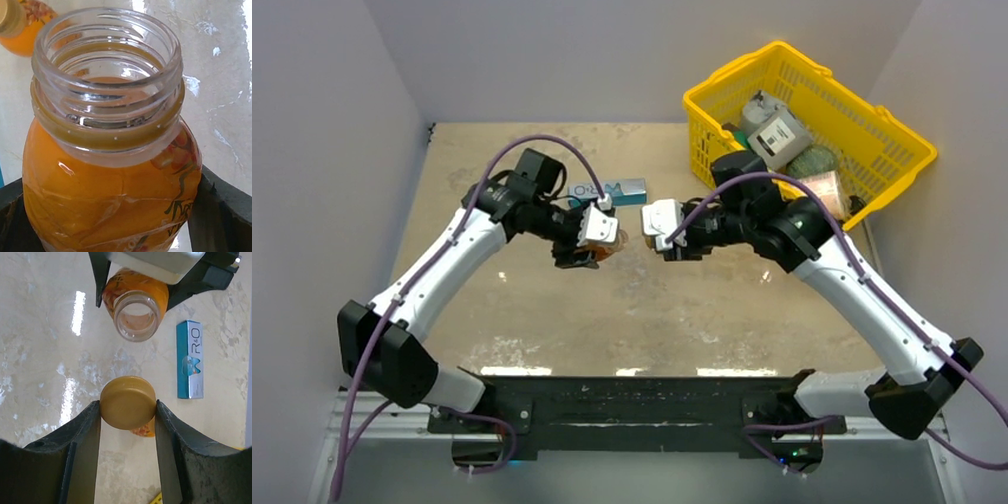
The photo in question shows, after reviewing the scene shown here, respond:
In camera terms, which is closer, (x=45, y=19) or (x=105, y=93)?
(x=105, y=93)

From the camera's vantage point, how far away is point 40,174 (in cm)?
8.1

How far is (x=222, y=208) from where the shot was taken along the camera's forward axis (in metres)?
0.08

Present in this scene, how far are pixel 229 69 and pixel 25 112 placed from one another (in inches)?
10.59

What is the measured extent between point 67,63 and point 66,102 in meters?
0.02

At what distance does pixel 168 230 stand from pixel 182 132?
38 mm

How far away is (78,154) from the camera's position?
0.240 feet

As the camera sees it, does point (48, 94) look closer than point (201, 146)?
Yes

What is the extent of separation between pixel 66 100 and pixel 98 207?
0.03m

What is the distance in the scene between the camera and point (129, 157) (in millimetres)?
74

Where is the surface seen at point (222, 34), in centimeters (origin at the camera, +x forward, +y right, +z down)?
(31.8, 11.3, -10.7)

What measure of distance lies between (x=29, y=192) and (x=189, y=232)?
77 mm

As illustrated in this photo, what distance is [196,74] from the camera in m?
0.33

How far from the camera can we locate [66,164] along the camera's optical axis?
7.6 cm

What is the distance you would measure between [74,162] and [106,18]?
0.04 meters

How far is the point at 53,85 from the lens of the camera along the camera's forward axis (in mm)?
65

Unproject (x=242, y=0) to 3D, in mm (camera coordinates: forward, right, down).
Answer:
(312, 136, -147)

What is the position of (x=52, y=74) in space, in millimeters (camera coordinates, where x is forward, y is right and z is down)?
(64, -17, -12)

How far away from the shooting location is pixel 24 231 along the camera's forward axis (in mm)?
91

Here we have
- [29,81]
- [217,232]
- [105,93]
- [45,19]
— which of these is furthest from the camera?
[29,81]

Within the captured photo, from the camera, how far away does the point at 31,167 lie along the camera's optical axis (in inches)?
3.30

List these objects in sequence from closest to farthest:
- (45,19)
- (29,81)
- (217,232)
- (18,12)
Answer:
(217,232), (18,12), (45,19), (29,81)
